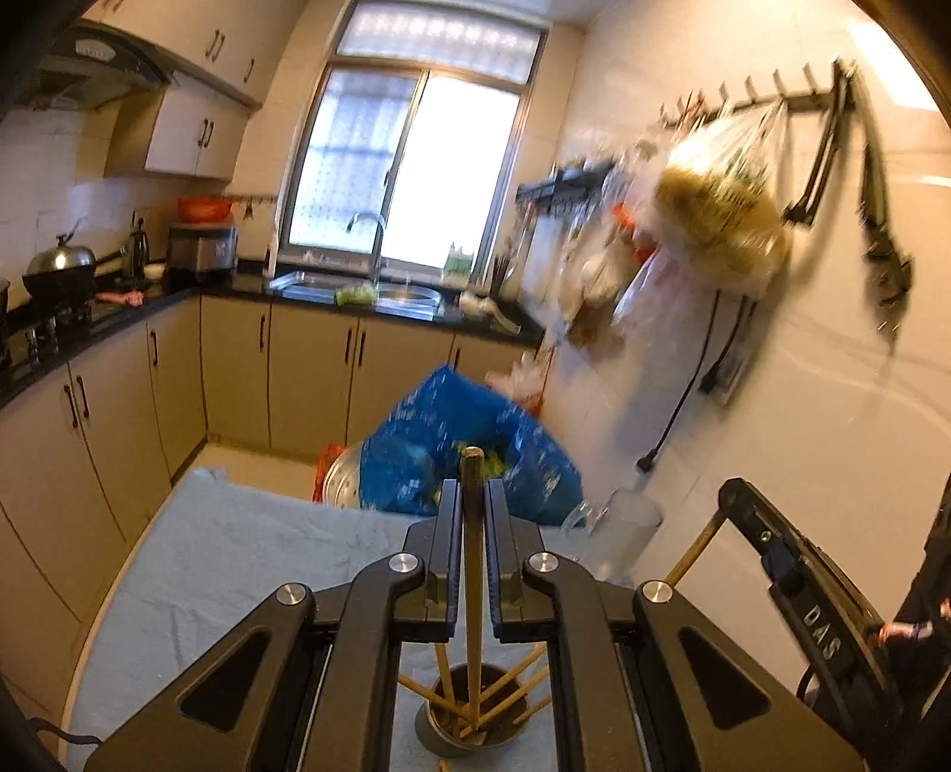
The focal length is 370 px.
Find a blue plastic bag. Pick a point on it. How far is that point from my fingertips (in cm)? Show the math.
Where the fingertips would meet: pixel (472, 491), depth ≈ 13.1 cm
Blue plastic bag: pixel (452, 440), depth ≈ 79.8 cm
Forward = object depth − fingertip depth = 79.8 − 13.1 = 66.7 cm
Right of the fingertips ≈ -4.6 cm
Down from the fingertips ≈ 6.2 cm
Distance = √(forward² + right² + down²) = √(66.7² + (-4.6)² + 6.2²) = 67.1 cm
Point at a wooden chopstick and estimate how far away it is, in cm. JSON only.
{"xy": [473, 570], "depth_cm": 11.9}
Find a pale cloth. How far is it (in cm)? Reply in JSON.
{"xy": [238, 565], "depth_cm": 34.6}
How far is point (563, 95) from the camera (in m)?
1.44
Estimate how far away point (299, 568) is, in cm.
37.8
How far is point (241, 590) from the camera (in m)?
0.32
